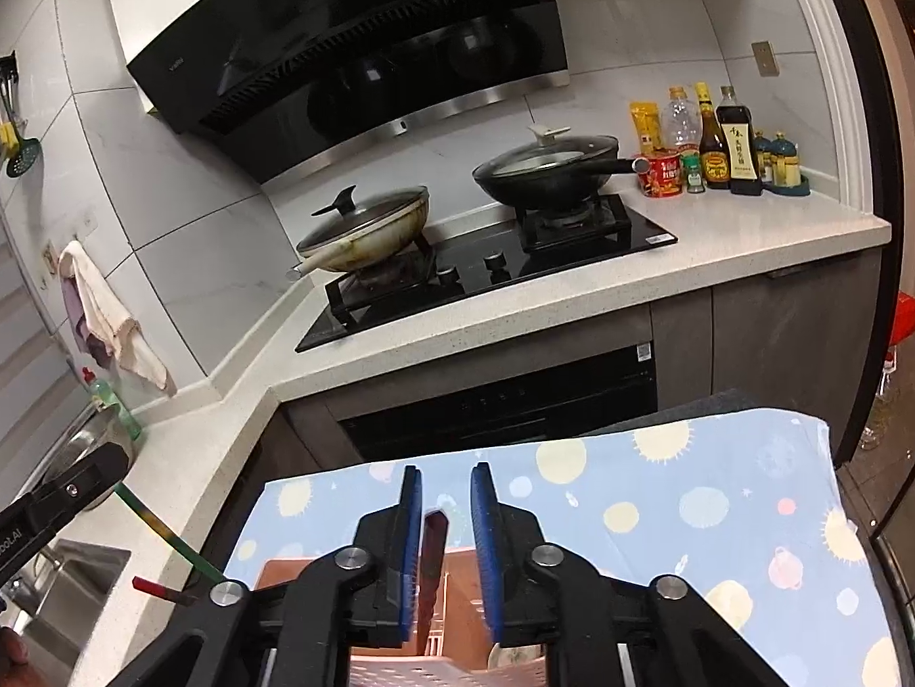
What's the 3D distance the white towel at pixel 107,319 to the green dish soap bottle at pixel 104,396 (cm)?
About 25 centimeters
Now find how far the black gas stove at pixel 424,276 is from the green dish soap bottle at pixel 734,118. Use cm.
About 82 centimeters
